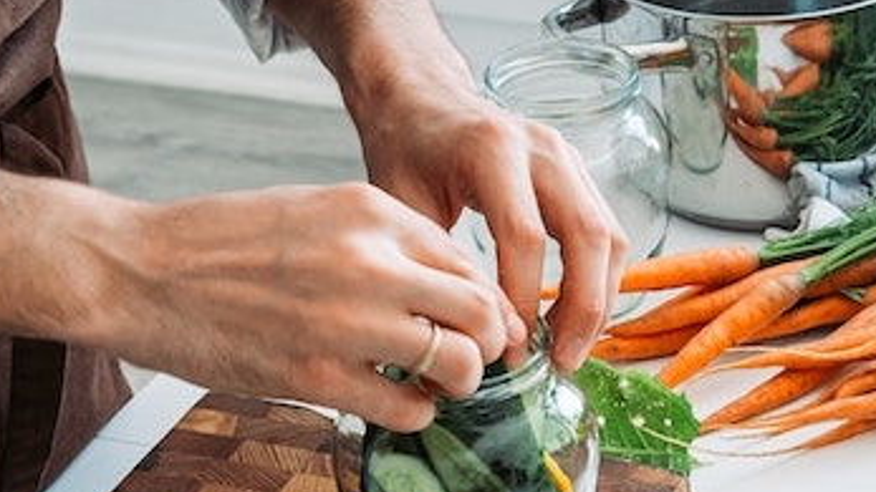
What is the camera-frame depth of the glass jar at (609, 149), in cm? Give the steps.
Edge pixels: (498, 57), (660, 250)
Physical size parallel to the image plane ~ 18.2 cm
Apparent size = sqrt((660 - 498)**2 + (250 - 57)**2) = 252 px
Focal length ~ 2300 px
Distance = focal length * physical size / apparent size = 2300 * 18.2 / 252 = 166.1 cm
